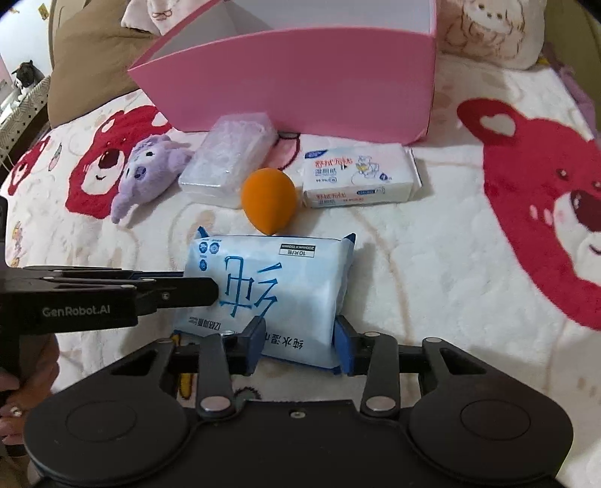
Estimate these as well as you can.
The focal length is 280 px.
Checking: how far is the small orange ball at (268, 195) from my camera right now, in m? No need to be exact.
0.18
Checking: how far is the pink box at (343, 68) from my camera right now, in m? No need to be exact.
0.16
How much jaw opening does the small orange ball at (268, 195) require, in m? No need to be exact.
0.04
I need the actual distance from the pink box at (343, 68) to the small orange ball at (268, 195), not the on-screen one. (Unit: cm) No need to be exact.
10
